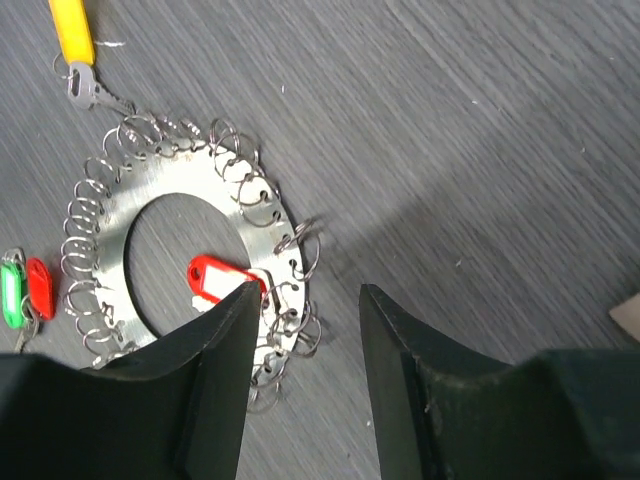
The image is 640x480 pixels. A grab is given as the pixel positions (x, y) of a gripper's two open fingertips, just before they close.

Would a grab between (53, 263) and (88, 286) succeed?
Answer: No

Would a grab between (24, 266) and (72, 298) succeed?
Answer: Yes

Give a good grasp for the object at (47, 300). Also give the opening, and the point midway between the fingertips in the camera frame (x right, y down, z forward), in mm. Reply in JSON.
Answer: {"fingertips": [[23, 269], [72, 304]], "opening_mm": 51, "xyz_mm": [-174, 27, 253]}

